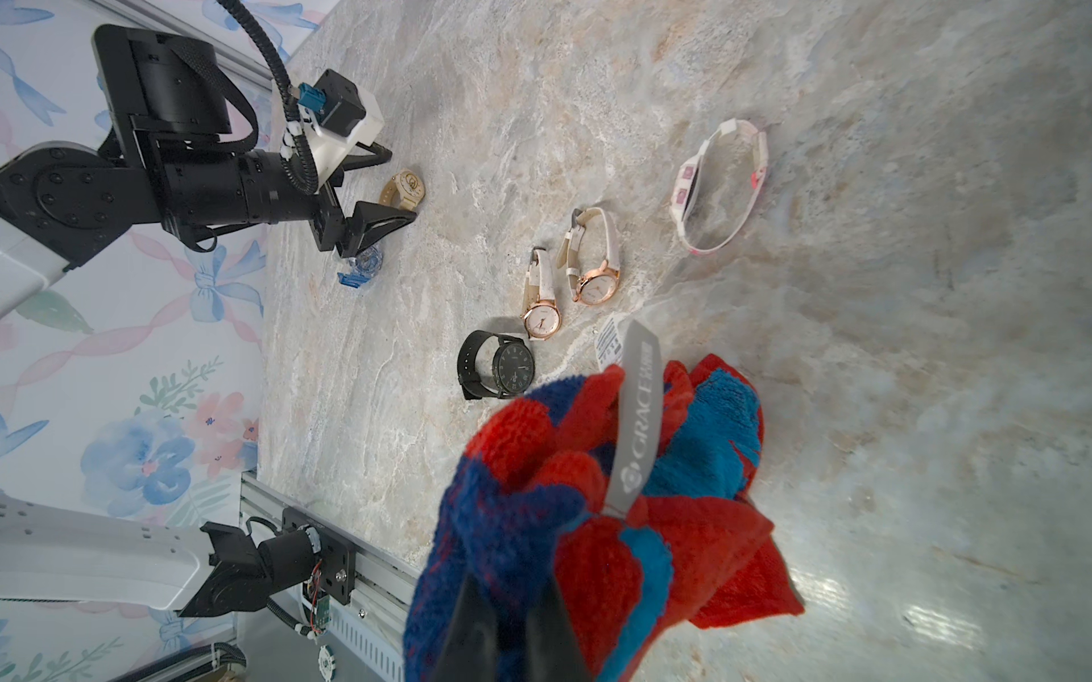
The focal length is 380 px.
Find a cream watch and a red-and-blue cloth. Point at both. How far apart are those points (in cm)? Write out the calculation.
Cream watch: pixel (593, 287), depth ≈ 27.6 cm
Red-and-blue cloth: pixel (513, 531), depth ≈ 7.4 cm
Offset across the image ≈ 8.8 cm
Depth offset = 27.6 − 7.4 = 20.2 cm
Straight-line distance = √(offset across the image² + depth offset²) = √(8.8² + 20.2²) = 22.0 cm
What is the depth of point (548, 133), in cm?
32.5
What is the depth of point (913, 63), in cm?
18.9
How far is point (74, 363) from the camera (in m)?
0.57
